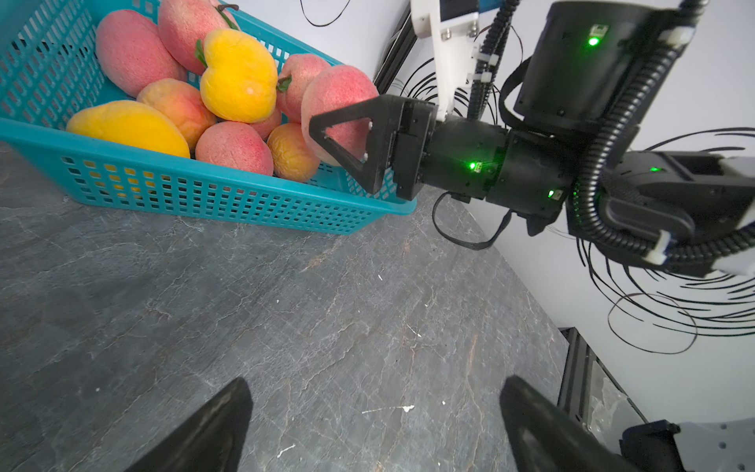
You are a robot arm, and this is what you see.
The remaining forward travel before the fingers are even with the turquoise basket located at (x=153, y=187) is 151 mm.
The pink peach located at (x=135, y=58) lies ahead of the gripper tips, along the gripper axis, by 249 mm.
In the eye-in-hand camera, the up/down gap between the gripper's aim and the turquoise basket is 25 mm up.
Going by the hand-eye camera, the hand must shift toward the pink peach located at (x=135, y=58) up.
Seen from the wrist camera, the pink peach located at (x=135, y=58) is offset from the fingertips by 240 mm to the left.
